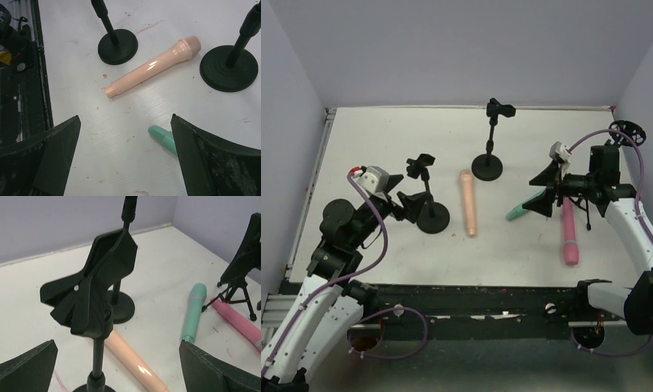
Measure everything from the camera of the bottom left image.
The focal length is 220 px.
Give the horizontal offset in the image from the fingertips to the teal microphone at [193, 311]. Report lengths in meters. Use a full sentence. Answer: To line the gripper up with the teal microphone at [193, 311], it needs to move 0.178 m right.
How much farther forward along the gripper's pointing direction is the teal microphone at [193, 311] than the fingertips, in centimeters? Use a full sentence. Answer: The teal microphone at [193, 311] lies ahead of the gripper tips, along the gripper axis, by 29.3 cm.
